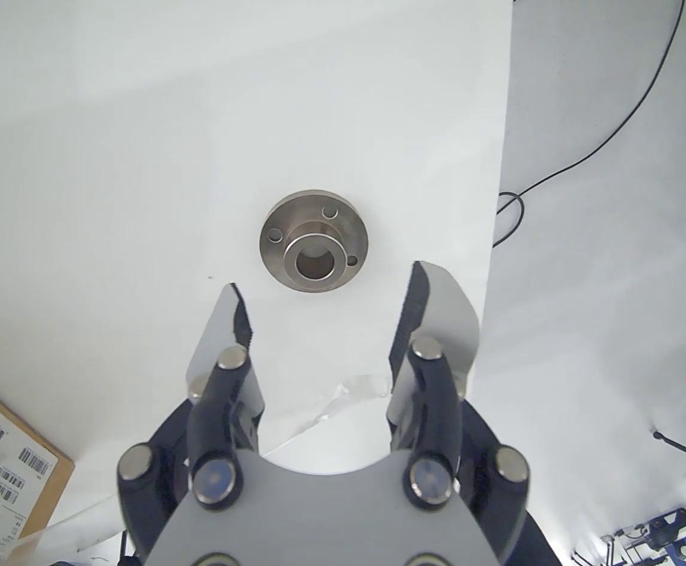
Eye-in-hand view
### Depth estimate for pixel <605, 375>, please. [inches] A rough figure will do. Reply in plain English.
Looks like 49in.

### Please report the distance between the lens and the table at pixel <139, 131>. [inches] A rough figure will do. Reply in plain English.
Its depth is about 4in.

### What distance is the metal flange at pixel <314, 249> from the camera at, in inches? A rough figure will do. Reply in plain English.
It's roughly 5in from the lens.

### Checking: how far is pixel <201, 297> from my camera right now, in inches? A rough figure will do. Reply in plain English.
6in.

